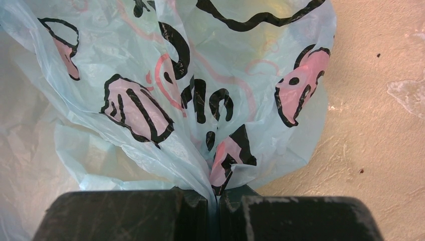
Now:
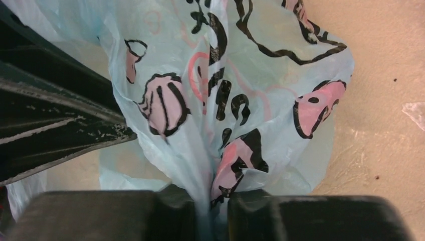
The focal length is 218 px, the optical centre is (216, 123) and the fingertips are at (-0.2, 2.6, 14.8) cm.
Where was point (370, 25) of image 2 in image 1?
out of view
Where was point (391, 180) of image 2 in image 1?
[377, 173]
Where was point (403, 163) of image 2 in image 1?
[389, 153]
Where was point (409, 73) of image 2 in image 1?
[394, 46]
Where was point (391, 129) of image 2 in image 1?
[375, 115]
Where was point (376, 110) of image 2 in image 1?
[358, 93]
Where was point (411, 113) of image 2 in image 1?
[397, 94]
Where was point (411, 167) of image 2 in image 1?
[398, 156]
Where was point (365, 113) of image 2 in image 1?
[346, 97]
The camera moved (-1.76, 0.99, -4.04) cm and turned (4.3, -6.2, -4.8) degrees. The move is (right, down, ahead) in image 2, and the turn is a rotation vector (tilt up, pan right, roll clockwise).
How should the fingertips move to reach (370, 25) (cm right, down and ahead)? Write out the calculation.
Same point in image 1: out of view, so can't triangulate
Depth ≈ 18.9 cm
Right of the camera ≈ 13.6 cm
Down from the camera ≈ -8.6 cm
From the fingertips = (right, down, depth) - fingertips = (13.6, -8.6, 18.9) - (-0.2, 2.6, 14.8) = (13.8, -11.2, 4.1) cm
Is that point where the fingertips would close? no
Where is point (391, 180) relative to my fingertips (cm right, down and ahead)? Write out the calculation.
Same point in image 1: (377, 173)
Lens distortion: small
Corrected for the turn = (377, 173) rotated by (-4.3, 6.2, 4.8) degrees = (415, 212)
Shift in y = 212 - 180 = 32 px
Pixels from centre = 212 - 123 = 89 px
Depth = (focal length * move down - pixels from centre * move ahead) / shift = (218 * 0.99 - 89 * (-4.04)) / 32 = (215.82 - (-359.56)) / 32 = 575.38 / 32 = 18.0 cm
Right of the camera ≈ 14.7 cm
Down from the camera ≈ 4.8 cm
From the fingertips = (right, down, depth) - fingertips = (14.7, 4.8, 18.0) - (-0.2, 2.6, 14.8) = (14.9, 2.2, 3.2) cm
Is that point where the fingertips would close? no
